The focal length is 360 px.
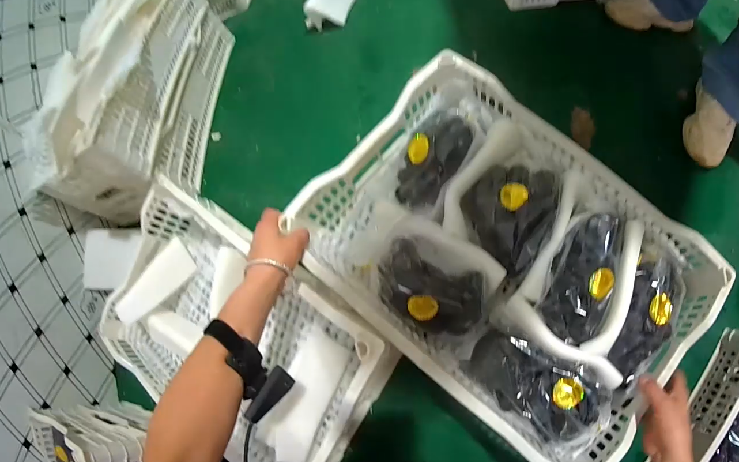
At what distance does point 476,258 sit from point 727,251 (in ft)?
1.608

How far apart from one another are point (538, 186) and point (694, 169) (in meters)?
0.367

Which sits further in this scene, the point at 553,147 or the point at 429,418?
the point at 429,418

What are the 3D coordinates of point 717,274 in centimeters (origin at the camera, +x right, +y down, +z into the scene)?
(42.6, 5.1, 27.8)

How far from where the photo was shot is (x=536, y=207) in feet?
1.355

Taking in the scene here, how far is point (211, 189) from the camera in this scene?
0.718 m

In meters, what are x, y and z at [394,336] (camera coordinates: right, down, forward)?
(0.027, 0.122, 0.402)

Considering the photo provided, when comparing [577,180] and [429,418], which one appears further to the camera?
[429,418]

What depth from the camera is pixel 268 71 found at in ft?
2.583

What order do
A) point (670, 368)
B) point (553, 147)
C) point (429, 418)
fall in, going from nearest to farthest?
point (670, 368)
point (553, 147)
point (429, 418)

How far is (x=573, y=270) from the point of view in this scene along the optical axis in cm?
38.9

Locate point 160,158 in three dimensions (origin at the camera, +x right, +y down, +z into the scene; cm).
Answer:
(-42.8, -14.5, 61.2)

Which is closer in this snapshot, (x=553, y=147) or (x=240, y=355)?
(x=240, y=355)

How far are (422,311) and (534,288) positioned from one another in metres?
0.147

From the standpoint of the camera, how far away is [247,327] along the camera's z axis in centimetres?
33.3

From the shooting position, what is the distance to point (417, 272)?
0.442 meters

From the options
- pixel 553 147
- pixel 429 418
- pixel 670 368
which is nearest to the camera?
pixel 670 368

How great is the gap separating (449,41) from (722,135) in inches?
23.03

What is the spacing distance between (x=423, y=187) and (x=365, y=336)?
0.212m

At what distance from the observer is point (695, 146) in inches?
16.36

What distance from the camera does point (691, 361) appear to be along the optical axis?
14.74 inches

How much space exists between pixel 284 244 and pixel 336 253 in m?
0.139

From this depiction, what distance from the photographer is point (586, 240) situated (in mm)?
381
